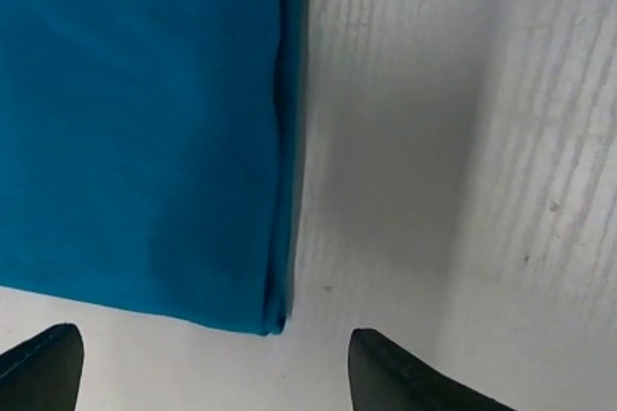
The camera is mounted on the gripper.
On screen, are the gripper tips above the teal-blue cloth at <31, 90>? no
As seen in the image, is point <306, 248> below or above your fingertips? above
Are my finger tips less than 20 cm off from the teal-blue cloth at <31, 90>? yes
